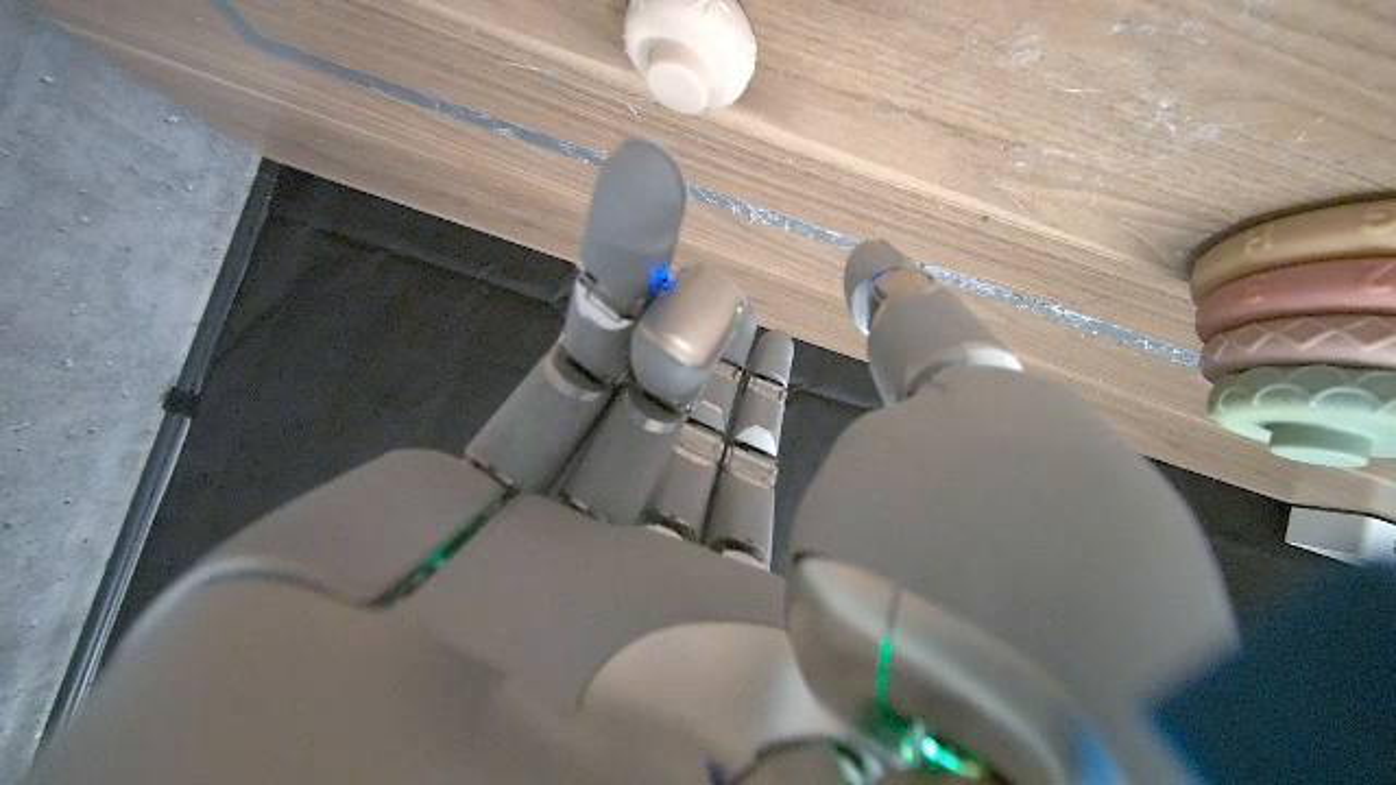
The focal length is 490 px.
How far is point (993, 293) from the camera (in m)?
0.317
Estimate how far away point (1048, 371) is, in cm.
41.7
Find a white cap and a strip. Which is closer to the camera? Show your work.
White cap: pixel (690, 42), depth: about 17.1 cm
Strip: pixel (1054, 312), depth: about 31.5 cm
Depths: 17.1 < 31.5
Closer: white cap
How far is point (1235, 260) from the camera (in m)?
0.197
